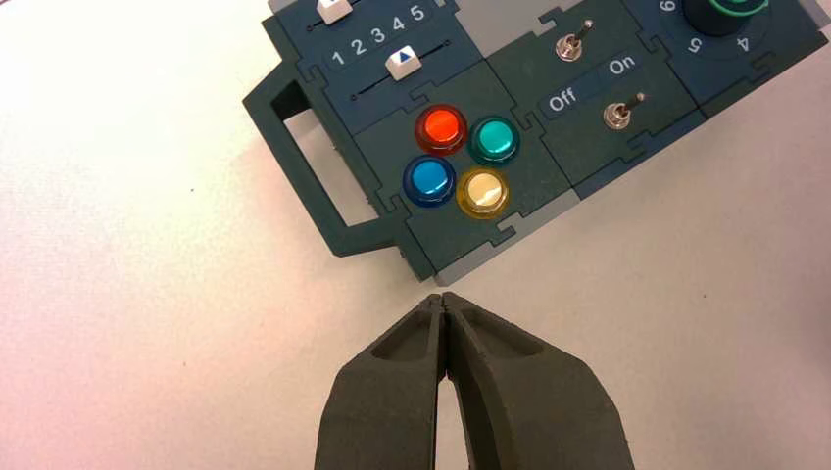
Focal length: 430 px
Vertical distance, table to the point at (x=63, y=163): 0 millimetres
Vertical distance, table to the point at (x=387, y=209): 87 millimetres
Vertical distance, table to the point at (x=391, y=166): 88 millimetres
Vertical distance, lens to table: 342 millimetres
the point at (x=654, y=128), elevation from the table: 87 millimetres
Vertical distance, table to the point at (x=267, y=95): 87 millimetres
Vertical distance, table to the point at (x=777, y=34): 88 millimetres
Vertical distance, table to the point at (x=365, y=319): 0 millimetres
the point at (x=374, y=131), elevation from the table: 88 millimetres
